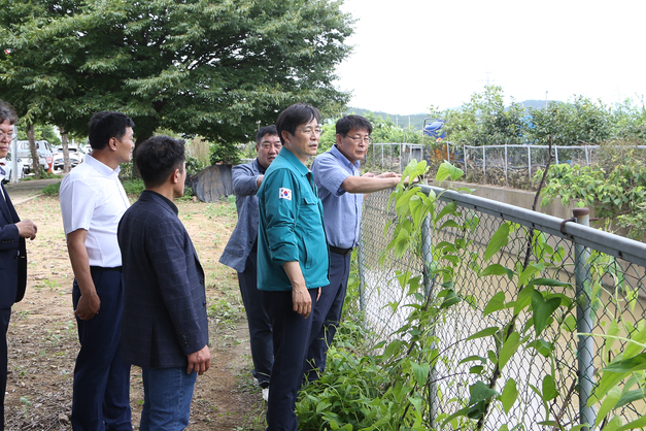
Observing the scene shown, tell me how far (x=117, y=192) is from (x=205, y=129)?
54.3 ft

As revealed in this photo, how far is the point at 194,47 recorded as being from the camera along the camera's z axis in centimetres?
1891

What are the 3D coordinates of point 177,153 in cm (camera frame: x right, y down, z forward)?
(-60, -26, 244)

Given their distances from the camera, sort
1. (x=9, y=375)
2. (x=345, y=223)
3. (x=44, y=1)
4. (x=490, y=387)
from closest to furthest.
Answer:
(x=490, y=387), (x=345, y=223), (x=9, y=375), (x=44, y=1)

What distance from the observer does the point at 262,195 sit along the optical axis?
2.79 metres

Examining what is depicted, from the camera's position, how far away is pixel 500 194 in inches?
515

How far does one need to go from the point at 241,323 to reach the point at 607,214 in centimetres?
669

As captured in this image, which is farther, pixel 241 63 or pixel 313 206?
pixel 241 63

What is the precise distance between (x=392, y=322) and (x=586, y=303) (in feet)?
8.74

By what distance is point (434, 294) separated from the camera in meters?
3.11

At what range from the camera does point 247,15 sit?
18.3 metres

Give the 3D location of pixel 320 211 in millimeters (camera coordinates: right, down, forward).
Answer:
(-10, -18, 2896)

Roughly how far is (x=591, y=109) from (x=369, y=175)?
1280 cm

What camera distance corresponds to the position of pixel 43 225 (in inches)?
455

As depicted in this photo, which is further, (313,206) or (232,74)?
(232,74)

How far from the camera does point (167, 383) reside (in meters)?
2.36

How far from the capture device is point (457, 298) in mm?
2316

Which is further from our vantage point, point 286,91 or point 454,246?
point 286,91

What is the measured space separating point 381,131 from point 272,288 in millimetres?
23213

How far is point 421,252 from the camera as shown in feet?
9.38

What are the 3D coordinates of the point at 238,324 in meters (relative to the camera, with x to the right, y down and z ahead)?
(-0.77, 0.99, 5.46)

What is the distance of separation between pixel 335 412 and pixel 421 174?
1.41 metres

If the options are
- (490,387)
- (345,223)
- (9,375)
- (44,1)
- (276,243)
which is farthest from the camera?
(44,1)
